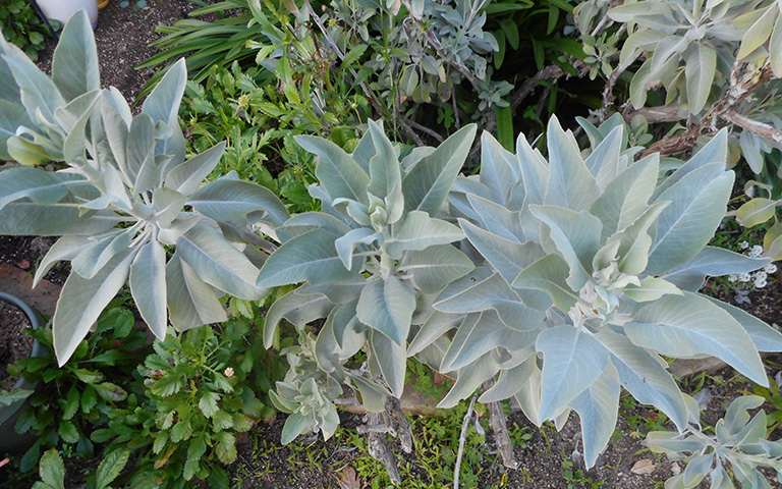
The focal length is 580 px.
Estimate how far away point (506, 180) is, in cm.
48.5
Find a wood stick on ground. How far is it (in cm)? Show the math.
Position in the image: (381, 445)
Edge pixels: (370, 413), (395, 485)
Size in the image = √((395 - 370)² + (485 - 413)²) = 76 px
True size ≈ 10.2 cm
Distance from the camera = focal length × true size / size in the image = 580 × 10.2 / 76 = 77.8 cm
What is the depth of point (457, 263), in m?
0.41
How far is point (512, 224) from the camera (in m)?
0.43
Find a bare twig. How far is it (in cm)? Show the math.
Position in the image: (719, 112)
Edge pixels: (641, 155), (772, 71)
Size in the image = √((772 - 641)² + (155 - 71)²) = 156 px
True size ≈ 17.9 cm
Distance from the camera = focal length × true size / size in the image = 580 × 17.9 / 156 = 66.6 cm
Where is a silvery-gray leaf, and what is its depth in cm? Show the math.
Position in the image: (695, 332)
Edge pixels: (635, 312), (760, 358)
Size in the image = √((760 - 635)² + (358 - 312)²) = 133 px
True size ≈ 8.2 cm
Distance from the camera = focal length × true size / size in the image = 580 × 8.2 / 133 = 35.8 cm
